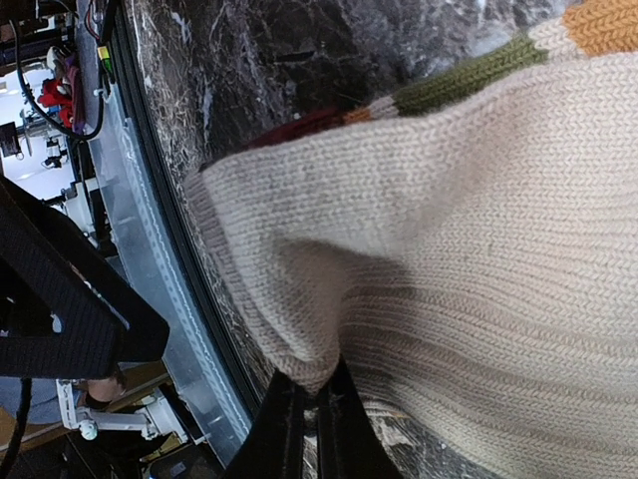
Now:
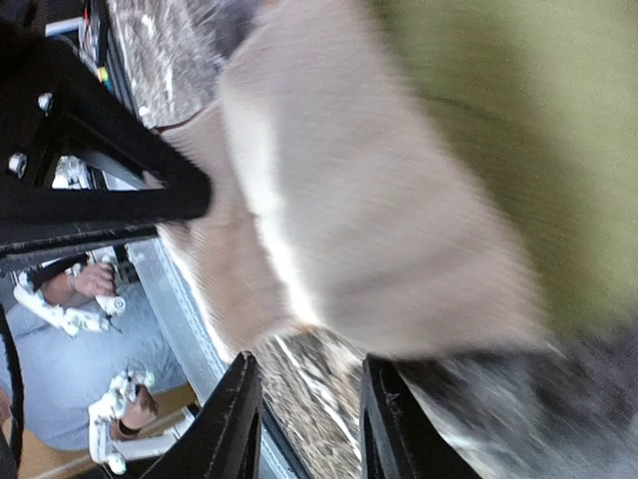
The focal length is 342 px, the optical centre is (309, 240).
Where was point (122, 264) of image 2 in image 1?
[101, 241]
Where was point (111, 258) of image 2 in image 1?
[88, 229]
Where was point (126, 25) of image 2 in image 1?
[145, 12]
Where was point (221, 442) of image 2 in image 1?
on the gripper
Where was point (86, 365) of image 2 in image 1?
hidden
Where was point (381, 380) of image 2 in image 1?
on the gripper
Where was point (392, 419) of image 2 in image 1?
on the gripper
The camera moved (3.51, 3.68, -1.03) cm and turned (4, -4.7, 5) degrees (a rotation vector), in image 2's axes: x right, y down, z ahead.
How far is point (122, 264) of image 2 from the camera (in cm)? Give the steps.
Same point in image 1: (101, 241)
Lens distortion: too large to triangulate
Depth by eye: about 87.0 cm
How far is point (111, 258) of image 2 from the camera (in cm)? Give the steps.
Same point in image 1: (88, 229)
Lens distortion: too large to triangulate
Depth by eye: about 85.2 cm
